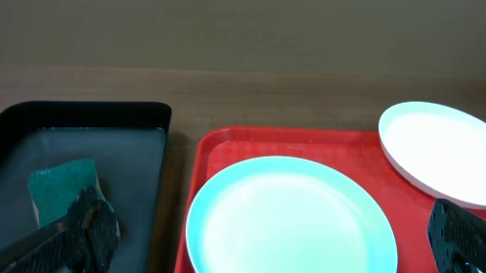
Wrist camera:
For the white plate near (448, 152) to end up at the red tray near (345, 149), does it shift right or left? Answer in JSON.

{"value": "left"}

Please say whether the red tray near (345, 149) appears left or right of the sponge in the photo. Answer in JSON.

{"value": "right"}

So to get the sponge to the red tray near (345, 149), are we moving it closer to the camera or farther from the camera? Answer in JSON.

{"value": "farther"}

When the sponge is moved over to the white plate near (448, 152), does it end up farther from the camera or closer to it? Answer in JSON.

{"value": "farther"}

